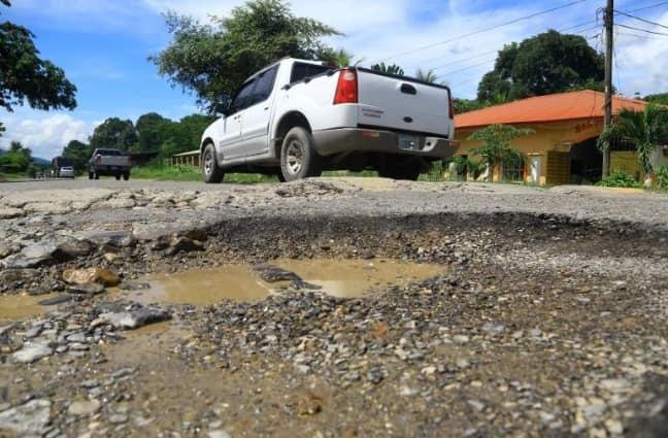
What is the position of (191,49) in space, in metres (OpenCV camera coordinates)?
(-5.55, -6.57, 20.00)

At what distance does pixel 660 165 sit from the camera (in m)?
13.9

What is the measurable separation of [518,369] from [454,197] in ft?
12.0

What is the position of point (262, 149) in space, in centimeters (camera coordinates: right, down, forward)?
(-99, -95, 711)

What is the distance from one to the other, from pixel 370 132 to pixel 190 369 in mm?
4291

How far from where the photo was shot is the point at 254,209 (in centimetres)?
453

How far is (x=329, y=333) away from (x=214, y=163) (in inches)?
269

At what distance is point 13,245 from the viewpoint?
11.6 ft

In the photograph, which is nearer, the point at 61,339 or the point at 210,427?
the point at 210,427

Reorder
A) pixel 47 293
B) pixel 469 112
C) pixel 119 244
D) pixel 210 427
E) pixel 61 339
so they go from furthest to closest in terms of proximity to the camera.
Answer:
1. pixel 469 112
2. pixel 119 244
3. pixel 47 293
4. pixel 61 339
5. pixel 210 427

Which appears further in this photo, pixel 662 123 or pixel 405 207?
pixel 662 123

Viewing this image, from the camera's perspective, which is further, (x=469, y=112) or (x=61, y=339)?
(x=469, y=112)

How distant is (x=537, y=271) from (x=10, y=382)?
2.64 meters

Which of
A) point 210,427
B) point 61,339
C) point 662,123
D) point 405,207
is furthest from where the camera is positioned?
point 662,123

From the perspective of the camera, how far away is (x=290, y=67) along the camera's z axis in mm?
6777

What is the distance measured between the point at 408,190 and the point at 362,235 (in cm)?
176

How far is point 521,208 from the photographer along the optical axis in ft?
14.6

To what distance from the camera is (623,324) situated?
202 centimetres

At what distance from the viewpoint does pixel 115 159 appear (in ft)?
72.6

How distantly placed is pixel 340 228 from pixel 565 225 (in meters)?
1.78

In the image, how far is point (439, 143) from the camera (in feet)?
20.8

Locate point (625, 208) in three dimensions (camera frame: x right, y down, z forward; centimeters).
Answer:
(250, -9, 441)

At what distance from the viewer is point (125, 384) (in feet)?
5.96
